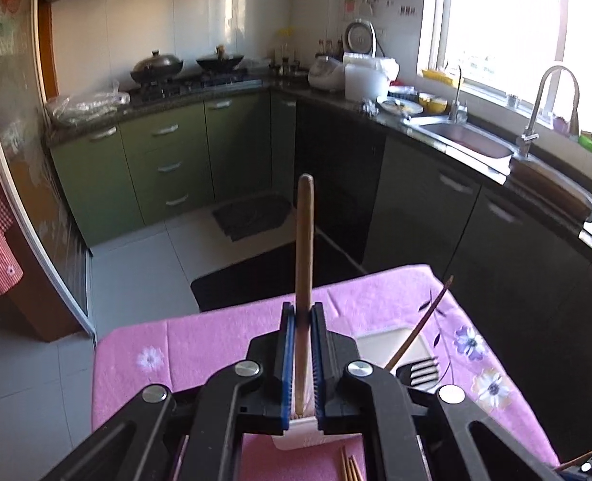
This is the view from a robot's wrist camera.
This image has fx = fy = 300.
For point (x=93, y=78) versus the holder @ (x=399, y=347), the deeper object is point (x=93, y=78).
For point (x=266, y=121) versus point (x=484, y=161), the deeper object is point (x=266, y=121).
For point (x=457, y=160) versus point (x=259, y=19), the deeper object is point (x=259, y=19).
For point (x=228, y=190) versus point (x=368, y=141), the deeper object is point (x=228, y=190).
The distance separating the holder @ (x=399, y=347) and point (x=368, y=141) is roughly 98.2 centimeters.
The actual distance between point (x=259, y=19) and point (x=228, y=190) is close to 131.1 centimeters.
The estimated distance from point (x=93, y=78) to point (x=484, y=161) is 209.5 centimeters.
